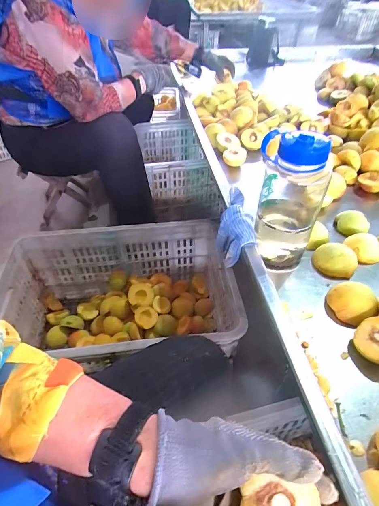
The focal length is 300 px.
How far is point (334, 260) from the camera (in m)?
0.480
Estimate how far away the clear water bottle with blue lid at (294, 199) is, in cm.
46.4
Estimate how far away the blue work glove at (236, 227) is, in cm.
54.6
